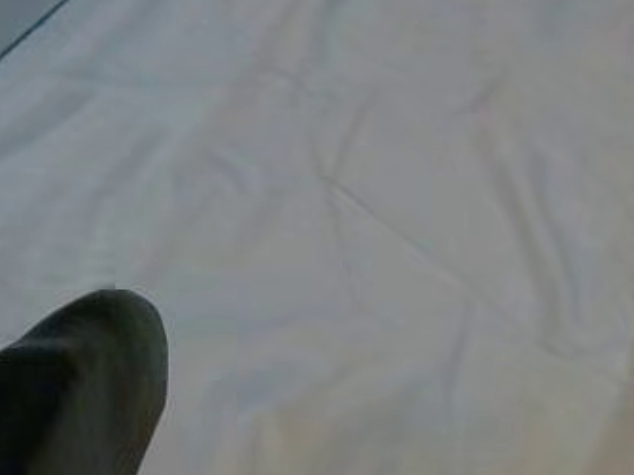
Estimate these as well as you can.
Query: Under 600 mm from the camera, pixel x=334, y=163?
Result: yes
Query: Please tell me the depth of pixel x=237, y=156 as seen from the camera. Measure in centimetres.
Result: 25.4 cm
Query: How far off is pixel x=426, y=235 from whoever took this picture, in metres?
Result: 0.242 m
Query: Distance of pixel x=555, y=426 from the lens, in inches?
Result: 8.2 in
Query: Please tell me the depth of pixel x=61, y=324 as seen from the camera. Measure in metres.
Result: 0.086 m
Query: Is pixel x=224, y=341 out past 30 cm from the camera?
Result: no
